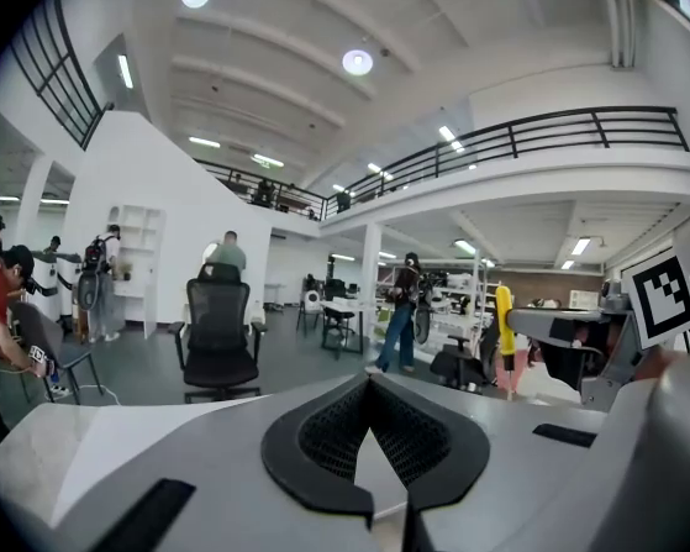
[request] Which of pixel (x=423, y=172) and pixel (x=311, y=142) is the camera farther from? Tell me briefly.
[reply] Pixel (x=311, y=142) is the more distant one.
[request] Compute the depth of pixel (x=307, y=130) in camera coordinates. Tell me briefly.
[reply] Roughly 5.19 metres from the viewpoint.
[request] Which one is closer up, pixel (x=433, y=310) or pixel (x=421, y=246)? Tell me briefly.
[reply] The closer one is pixel (x=433, y=310).
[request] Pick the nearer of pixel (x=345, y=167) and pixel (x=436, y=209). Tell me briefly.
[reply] I'd say pixel (x=436, y=209).
